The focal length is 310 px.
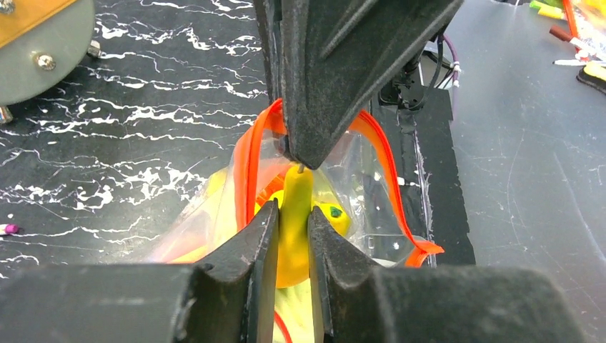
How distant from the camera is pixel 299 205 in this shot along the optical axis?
0.428 feet

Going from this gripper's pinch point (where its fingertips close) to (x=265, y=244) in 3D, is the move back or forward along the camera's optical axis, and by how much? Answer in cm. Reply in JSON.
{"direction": "back", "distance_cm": 5.2}

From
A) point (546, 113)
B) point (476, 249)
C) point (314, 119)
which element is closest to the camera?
point (314, 119)

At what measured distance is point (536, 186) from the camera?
0.425m

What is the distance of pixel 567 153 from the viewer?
45.7cm

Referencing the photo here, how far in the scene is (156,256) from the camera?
339 mm

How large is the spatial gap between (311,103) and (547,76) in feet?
2.085

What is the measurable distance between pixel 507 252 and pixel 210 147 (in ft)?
1.307

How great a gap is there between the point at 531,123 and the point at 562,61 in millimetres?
186

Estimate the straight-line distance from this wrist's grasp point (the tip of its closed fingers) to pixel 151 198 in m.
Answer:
0.284

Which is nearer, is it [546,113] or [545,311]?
[545,311]

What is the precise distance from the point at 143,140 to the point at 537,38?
72.1cm

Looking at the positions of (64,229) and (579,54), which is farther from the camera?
(579,54)

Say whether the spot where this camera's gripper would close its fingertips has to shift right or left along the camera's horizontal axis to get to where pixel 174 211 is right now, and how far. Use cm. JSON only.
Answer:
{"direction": "left", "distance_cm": 14.4}

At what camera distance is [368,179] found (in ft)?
1.325

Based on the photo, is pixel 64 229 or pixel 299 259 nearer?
pixel 299 259

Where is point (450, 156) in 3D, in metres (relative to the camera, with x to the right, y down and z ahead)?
(0.216, -0.026, 0.434)

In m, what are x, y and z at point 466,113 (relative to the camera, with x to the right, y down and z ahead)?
(0.263, -0.095, 0.478)

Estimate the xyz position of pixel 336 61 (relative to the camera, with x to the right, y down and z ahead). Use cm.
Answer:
(1.2, -3.6, 9.7)

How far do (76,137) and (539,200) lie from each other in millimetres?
627

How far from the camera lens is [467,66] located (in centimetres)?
53.2

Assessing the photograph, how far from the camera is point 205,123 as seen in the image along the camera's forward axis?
0.431 metres

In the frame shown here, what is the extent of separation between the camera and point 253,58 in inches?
19.67

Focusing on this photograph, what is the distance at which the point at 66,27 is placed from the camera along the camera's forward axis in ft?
1.297

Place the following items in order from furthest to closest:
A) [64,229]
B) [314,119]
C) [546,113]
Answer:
1. [546,113]
2. [64,229]
3. [314,119]

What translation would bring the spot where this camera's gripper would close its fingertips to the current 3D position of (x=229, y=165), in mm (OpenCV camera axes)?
(-84, -30, 243)

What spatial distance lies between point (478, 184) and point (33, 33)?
0.593m
